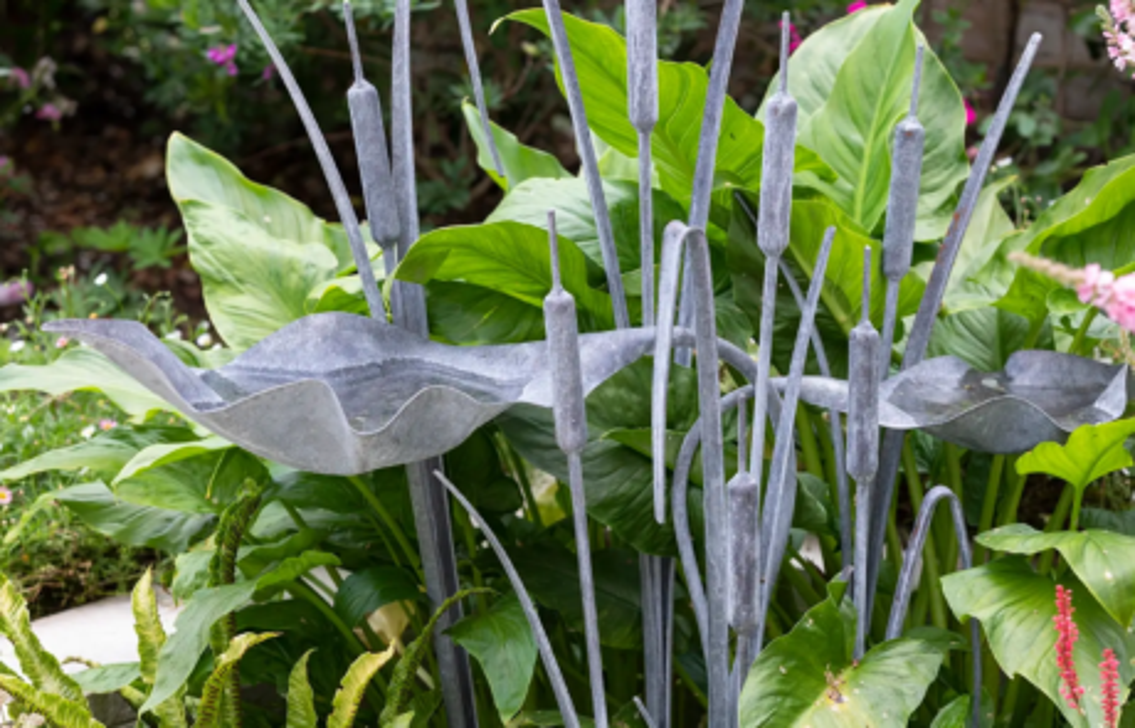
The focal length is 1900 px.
Question: How far does the metal cattail seed head near (778, 161) extend at its longest (feet)?
Answer: 0.6 ft

Question: How long is the pink flower near (1067, 647) at its longest point (feet)?
Answer: 0.3 ft

Question: Give me the range from the camera to the small leaf near (502, 652). Answer in feet.
Answer: 5.8 ft

Question: Order the tall thin metal rod near (936, 302) and the metal cattail seed head near (778, 161) by distance to the camera: which is closest?
Answer: the metal cattail seed head

